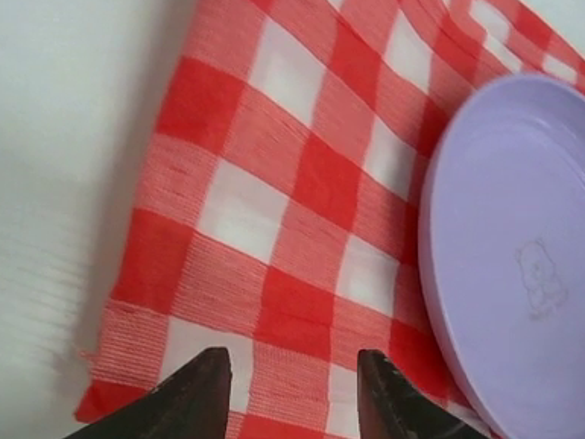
Depth-wise, along the approach, the cloth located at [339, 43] lies in front of the fingers by 5.7in.
Lining my fingers up with the cloth takes a sideways move of 0.5in right.
